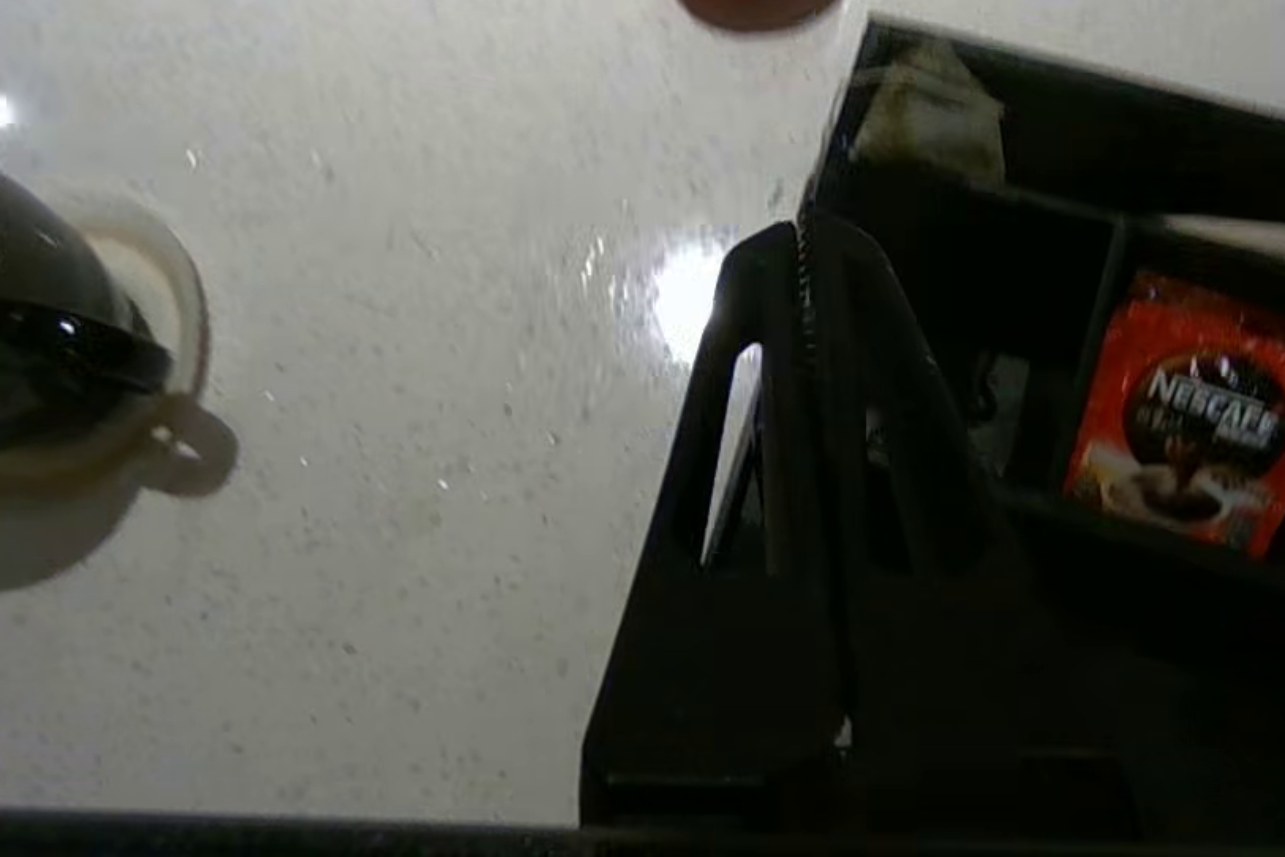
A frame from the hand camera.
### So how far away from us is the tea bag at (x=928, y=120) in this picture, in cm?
27.5 cm

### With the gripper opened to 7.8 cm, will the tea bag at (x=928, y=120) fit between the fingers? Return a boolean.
True

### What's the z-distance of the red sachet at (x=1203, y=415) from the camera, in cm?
29.4 cm

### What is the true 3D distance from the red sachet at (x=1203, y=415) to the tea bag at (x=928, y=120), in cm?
11.8 cm

